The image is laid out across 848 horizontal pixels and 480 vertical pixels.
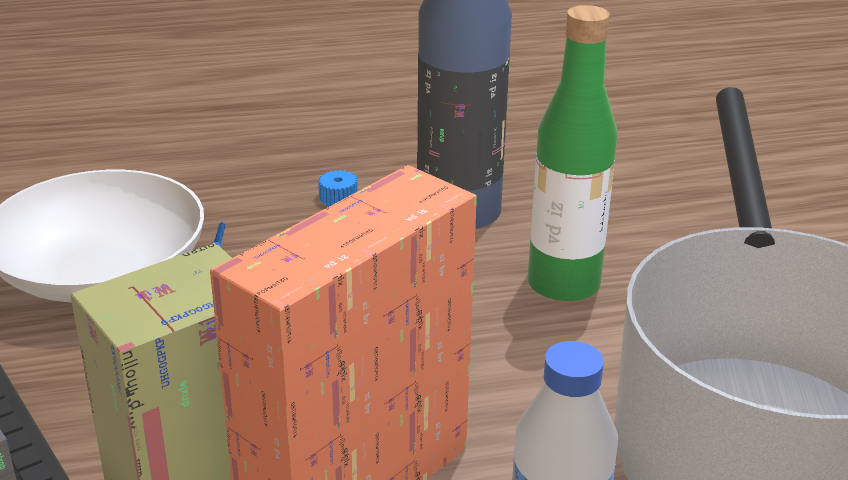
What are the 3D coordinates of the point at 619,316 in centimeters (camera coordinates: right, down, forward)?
(15.3, 6.0, 92.1)

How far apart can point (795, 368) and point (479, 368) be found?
0.231 metres

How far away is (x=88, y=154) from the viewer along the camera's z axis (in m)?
1.134

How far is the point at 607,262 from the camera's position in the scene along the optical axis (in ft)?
3.232

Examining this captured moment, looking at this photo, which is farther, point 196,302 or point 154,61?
point 154,61

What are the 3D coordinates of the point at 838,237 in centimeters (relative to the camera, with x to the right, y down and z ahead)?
(36.1, -0.2, 102.3)

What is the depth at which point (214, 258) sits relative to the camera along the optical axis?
709 mm

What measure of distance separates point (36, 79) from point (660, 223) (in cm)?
69.1

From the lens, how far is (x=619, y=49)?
1.362 metres

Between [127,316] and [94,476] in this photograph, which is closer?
[127,316]

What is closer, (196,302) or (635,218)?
(196,302)

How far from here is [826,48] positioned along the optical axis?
4.500 feet

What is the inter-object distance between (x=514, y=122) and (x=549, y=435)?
63.3 centimetres

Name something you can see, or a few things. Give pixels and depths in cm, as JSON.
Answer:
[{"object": "bottle", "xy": [574, 167], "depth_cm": 87.2}]

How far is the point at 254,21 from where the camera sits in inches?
55.93

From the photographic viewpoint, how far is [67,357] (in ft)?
2.853

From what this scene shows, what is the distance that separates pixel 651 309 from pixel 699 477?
14.4 cm

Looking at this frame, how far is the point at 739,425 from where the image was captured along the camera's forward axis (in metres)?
0.668
